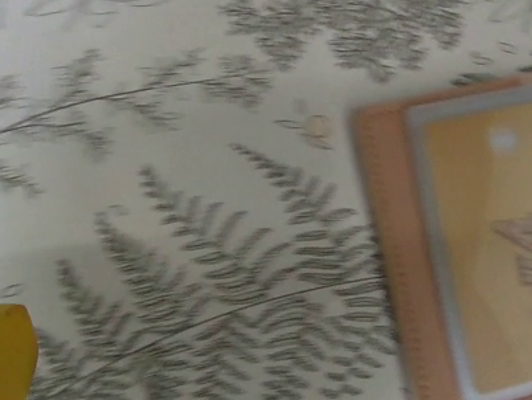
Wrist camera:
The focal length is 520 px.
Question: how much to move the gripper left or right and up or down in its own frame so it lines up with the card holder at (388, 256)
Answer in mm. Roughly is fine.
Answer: 32 mm right, 34 mm down.

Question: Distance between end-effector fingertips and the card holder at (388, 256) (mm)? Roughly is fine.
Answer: About 77 mm.

